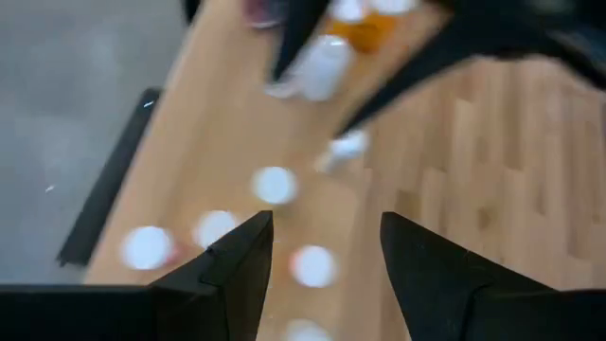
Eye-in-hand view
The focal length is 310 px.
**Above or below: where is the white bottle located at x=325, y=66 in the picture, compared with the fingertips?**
Above.

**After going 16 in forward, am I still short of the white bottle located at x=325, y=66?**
No.

